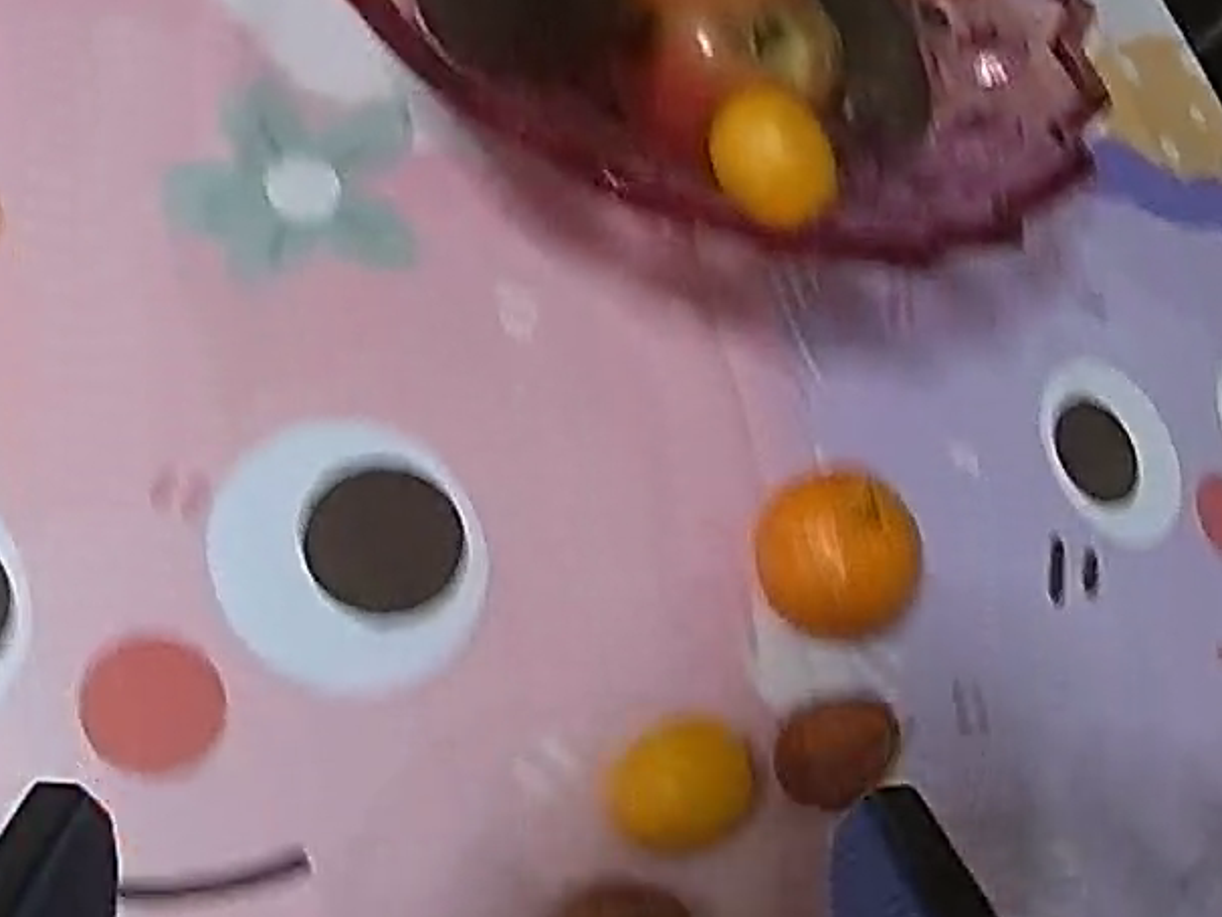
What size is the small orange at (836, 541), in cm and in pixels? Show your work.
True span ≈ 4.3 cm
Endpoints: (827, 470), (848, 636)
Span in the image = √((848 - 827)² + (636 - 470)²) = 167 px
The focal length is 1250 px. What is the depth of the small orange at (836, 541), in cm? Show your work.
Distance = focal length · true span / span in the image = 1250 · 4.3 / 167 = 32.2 cm
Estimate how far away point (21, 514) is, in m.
0.286
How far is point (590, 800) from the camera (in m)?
0.296
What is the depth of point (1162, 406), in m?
0.399
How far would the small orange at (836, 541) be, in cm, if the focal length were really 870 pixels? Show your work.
Distance = focal length · true span / span in the image = 870 · 4.3 / 167 = 22.4 cm
